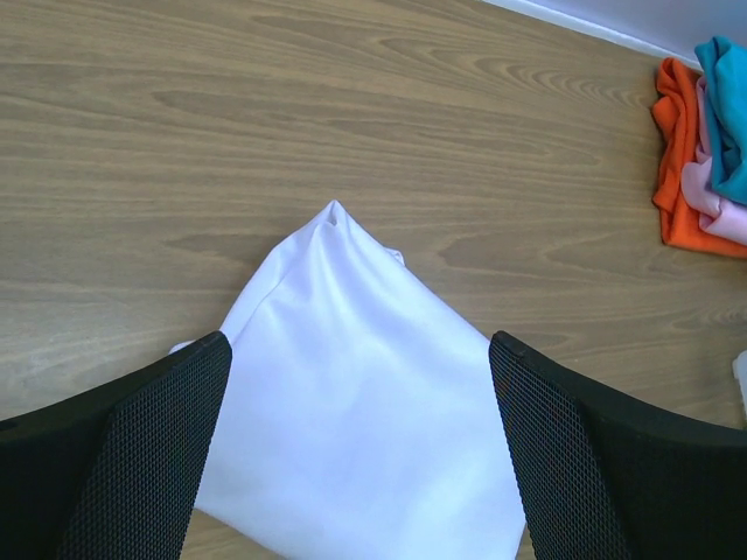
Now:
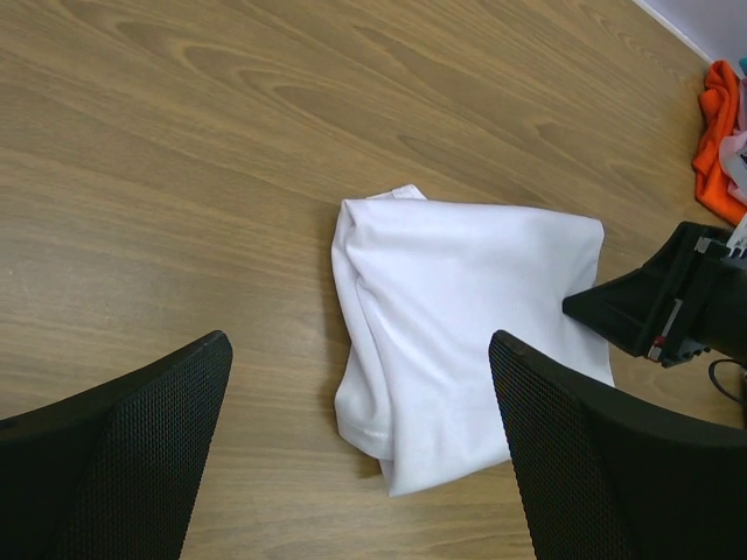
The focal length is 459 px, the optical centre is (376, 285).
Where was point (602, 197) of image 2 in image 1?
[540, 302]
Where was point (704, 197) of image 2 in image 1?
[672, 240]
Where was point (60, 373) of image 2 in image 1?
out of view
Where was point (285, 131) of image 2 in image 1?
hidden
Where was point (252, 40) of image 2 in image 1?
[30, 331]
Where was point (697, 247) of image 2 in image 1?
hidden
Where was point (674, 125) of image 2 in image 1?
[623, 161]
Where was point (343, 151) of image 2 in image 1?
hidden
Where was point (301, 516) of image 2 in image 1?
out of view
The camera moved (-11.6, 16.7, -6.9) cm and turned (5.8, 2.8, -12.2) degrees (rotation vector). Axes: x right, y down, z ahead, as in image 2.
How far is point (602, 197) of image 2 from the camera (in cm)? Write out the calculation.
Match in image 1: (540, 302)
Lens distortion: small
Corrected for the turn = (540, 302) rotated by (-5.8, -2.8, 12.2) degrees = (505, 380)
Shift in y = 380 - 197 = 183 px
Pixels from centre = 380 - 285 = 95 px
Depth = (focal length * move down - pixels from centre * move ahead) / shift = (459 * 16.7 - 95 * (-6.9)) / 183 = (7665.3 - (-655.5)) / 183 = 8320.8 / 183 = 45.5 cm
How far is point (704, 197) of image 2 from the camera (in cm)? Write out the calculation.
Match in image 1: (672, 240)
Lens distortion: small
Corrected for the turn = (672, 240) rotated by (-5.8, -2.8, 12.2) degrees = (640, 346)
Shift in y = 346 - 197 = 149 px
Pixels from centre = 346 - 285 = 61 px
Depth = (focal length * move down - pixels from centre * move ahead) / shift = (459 * 16.7 - 61 * (-6.9)) / 149 = (7665.3 - (-420.9)) / 149 = 8086.2 / 149 = 54.3 cm
